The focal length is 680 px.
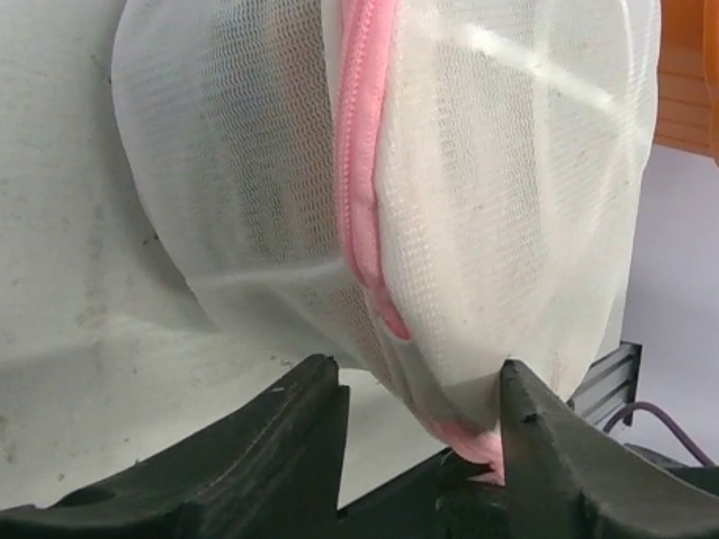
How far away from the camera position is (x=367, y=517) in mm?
331

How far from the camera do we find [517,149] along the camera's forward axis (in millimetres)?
134

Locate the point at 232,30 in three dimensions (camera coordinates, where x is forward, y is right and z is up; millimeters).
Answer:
(140, -25, 47)

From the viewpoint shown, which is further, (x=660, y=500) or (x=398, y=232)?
(x=398, y=232)

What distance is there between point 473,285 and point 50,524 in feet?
0.32

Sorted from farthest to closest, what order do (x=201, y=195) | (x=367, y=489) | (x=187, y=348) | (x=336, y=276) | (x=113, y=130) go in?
(x=367, y=489) > (x=187, y=348) > (x=113, y=130) > (x=201, y=195) > (x=336, y=276)

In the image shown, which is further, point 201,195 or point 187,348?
point 187,348

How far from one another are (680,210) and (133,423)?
0.61 m

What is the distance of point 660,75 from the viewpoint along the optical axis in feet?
1.35

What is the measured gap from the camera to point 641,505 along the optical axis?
0.07 meters

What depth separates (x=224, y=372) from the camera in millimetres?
246

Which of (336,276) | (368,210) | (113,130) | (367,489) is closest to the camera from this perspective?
(368,210)

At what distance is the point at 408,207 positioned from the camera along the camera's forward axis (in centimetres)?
11.5

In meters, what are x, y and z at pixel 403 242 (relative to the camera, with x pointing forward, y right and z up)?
(0.115, 0.008, 0.005)

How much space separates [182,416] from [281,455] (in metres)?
0.15

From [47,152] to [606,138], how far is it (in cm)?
14.1

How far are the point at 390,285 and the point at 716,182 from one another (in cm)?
64.0

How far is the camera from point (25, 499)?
0.637 ft

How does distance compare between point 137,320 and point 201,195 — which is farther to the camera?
point 137,320

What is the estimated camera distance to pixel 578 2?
5.53 inches

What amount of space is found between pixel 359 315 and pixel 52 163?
10.0cm

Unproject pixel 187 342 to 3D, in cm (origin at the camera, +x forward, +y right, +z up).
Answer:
(23.0, -5.6, -2.4)

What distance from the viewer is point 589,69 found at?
0.479 feet
